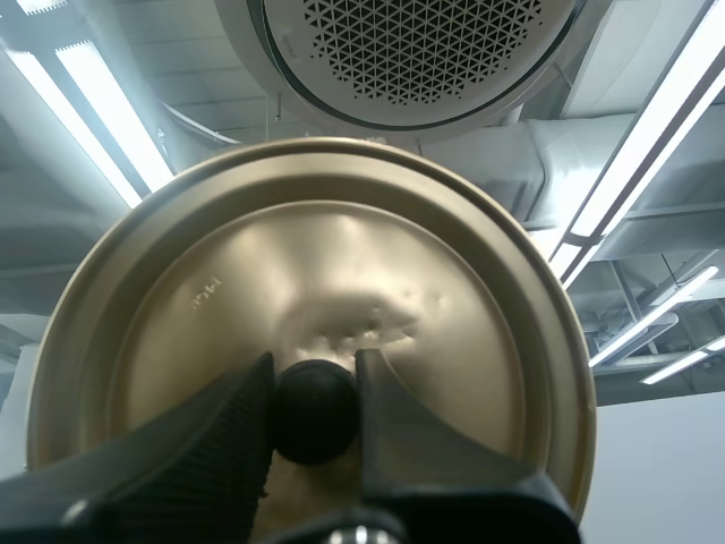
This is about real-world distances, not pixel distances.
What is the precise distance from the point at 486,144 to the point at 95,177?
164.7 centimetres

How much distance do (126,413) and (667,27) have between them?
2.260 metres

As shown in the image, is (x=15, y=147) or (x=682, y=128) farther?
(x=15, y=147)

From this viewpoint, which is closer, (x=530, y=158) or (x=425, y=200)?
(x=425, y=200)

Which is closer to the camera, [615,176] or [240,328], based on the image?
[240,328]

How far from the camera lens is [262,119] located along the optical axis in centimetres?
221.2

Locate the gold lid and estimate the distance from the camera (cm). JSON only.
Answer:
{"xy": [313, 339], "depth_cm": 14.7}

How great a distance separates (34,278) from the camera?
7.537 feet

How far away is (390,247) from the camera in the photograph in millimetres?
153

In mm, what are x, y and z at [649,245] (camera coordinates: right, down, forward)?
(1504, -137, 2355)

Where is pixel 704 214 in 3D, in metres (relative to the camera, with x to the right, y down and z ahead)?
(1.662, -0.279, 2.173)

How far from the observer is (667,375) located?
4450mm

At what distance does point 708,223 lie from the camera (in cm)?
225.0

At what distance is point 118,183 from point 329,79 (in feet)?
3.157

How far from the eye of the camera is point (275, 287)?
0.149m

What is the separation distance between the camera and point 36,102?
1517mm

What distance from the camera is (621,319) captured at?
156.75 inches

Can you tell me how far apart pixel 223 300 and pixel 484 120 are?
1.355 m
